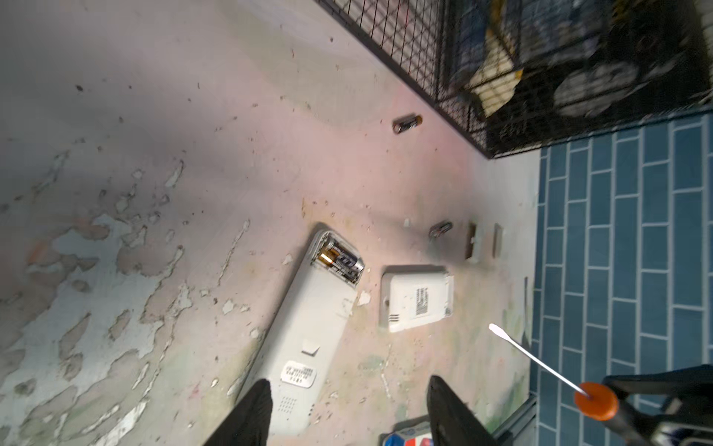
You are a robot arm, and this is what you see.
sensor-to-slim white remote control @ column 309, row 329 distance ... 179 mm
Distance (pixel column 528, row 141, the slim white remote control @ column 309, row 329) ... 398 mm
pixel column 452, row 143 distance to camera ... 342 mm
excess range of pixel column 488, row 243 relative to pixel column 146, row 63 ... 298 mm
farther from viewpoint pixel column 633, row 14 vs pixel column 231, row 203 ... Pixel column 633, row 14
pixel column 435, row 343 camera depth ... 319 mm
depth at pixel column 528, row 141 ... 364 mm
